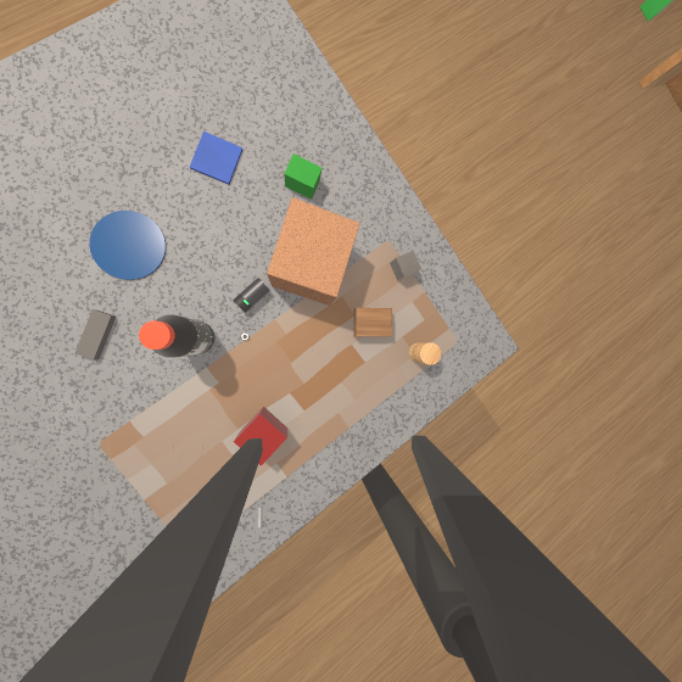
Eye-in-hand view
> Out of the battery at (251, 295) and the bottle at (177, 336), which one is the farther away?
the battery
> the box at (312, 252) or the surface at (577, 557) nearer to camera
the box at (312, 252)
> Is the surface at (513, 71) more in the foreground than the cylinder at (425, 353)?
nope
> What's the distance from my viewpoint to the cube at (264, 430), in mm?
about 417 mm
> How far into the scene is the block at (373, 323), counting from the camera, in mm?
about 469 mm
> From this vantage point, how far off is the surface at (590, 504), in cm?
about 150.8 cm
